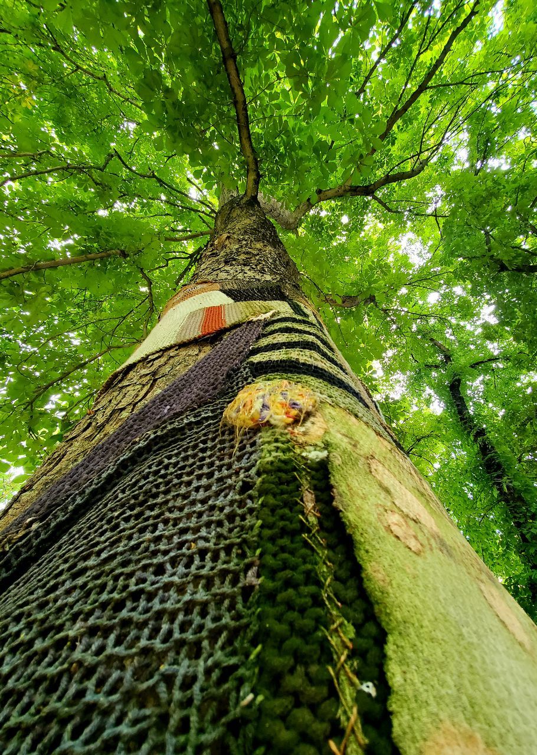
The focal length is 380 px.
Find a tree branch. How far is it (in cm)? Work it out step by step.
Pixel: (357, 189)
Opposite edges: (292, 213), (437, 147)
Size in pixels = √((437 - 292)² + (213 - 147)²) = 159 px
Actual size ≈ 200.0 cm
Distance from the camera = focal length · actual size / size in pixels = 380 · 200.0 / 159 = 478.0 cm
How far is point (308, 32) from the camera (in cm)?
221.9
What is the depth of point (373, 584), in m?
0.91
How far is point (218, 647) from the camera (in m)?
0.87
